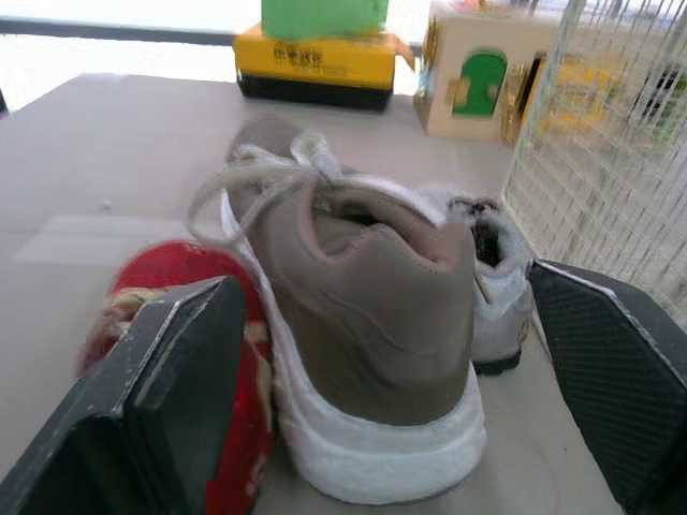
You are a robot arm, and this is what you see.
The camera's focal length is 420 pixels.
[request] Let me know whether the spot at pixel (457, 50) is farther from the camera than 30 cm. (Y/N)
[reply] Y
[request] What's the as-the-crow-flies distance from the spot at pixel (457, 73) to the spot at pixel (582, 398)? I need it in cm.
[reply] 43.7 cm
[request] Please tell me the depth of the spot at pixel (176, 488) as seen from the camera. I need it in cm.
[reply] 6.3 cm
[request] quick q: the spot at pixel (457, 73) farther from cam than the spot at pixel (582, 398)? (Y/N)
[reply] Y
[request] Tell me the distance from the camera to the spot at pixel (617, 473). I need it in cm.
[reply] 6.9 cm
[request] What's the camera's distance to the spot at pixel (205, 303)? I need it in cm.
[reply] 7.7 cm
